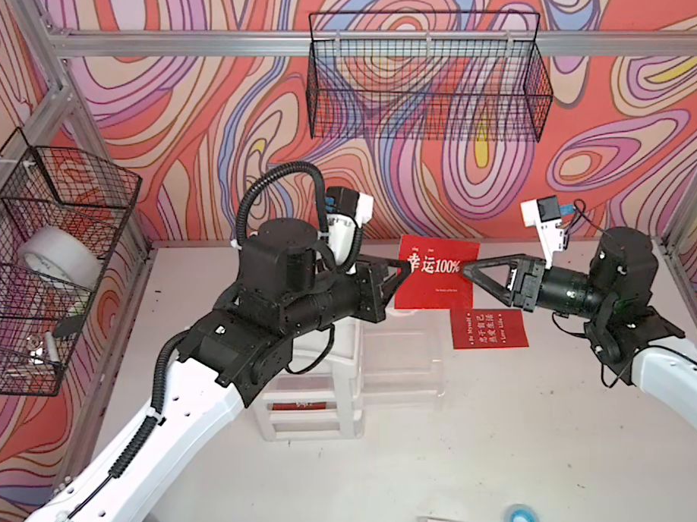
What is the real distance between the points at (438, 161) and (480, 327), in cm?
34.5
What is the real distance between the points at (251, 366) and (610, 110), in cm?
86.4
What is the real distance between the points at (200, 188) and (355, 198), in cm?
66.4
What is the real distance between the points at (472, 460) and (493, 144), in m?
0.60
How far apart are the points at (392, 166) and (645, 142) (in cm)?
49.7
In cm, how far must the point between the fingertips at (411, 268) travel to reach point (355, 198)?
12.5
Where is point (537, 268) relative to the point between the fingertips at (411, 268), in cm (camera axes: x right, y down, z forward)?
15.3, 0.0, -0.7
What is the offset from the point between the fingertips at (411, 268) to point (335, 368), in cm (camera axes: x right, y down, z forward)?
-10.1, 13.3, 8.2
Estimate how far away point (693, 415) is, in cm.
54.9
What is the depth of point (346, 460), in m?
0.92
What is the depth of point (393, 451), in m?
0.93
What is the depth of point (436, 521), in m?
0.83
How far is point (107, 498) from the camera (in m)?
0.42
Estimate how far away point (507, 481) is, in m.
0.90
